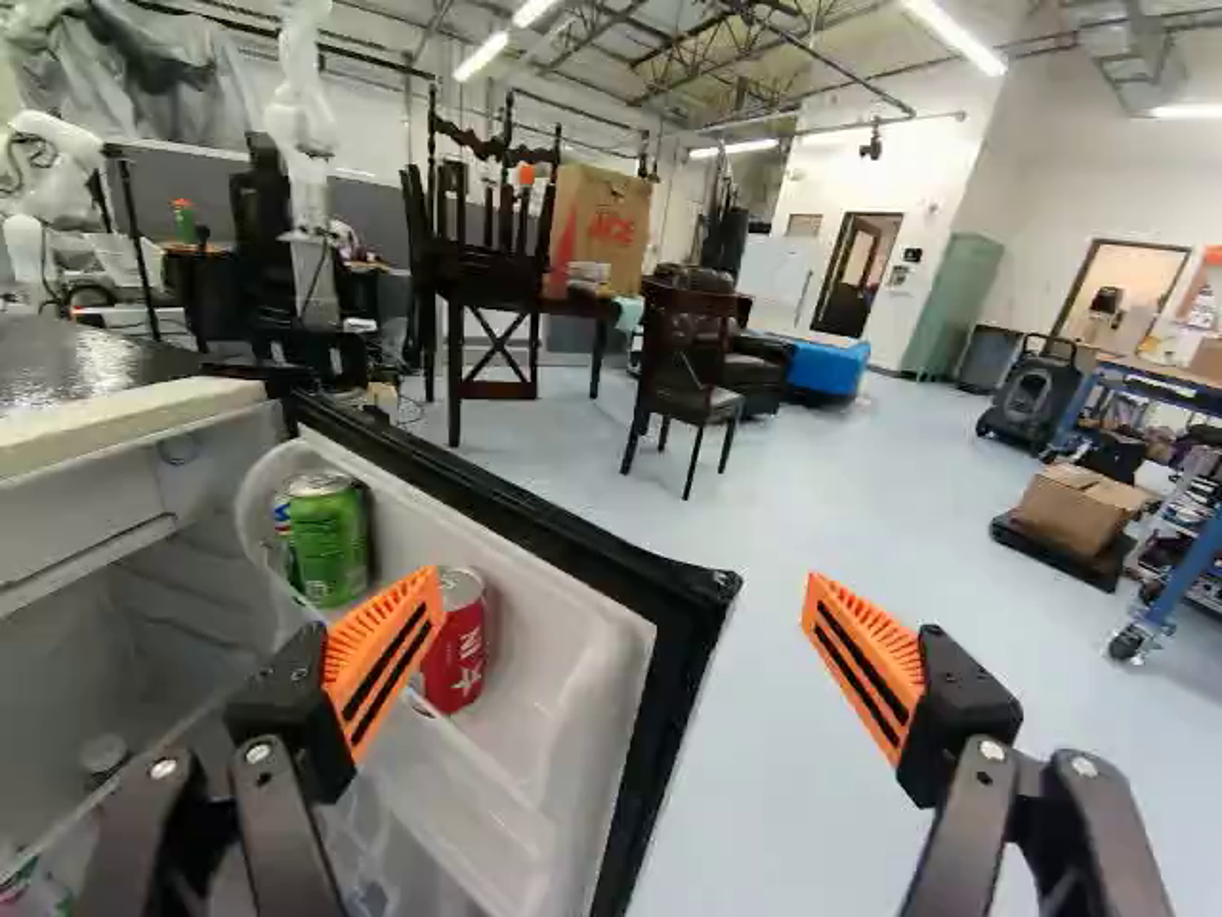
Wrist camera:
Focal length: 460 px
Prompt: how far apart the red can at column 447, row 679 and the fridge at column 121, row 635
a) 1.755 meters
b) 0.604 meters
c) 0.862 meters
d) 1.230 meters
Response: b

Prompt: camera to the fridge at column 121, row 635 distance pls
a) 1.223 meters
b) 0.845 meters
c) 0.403 meters
d) 0.583 meters
Response: d

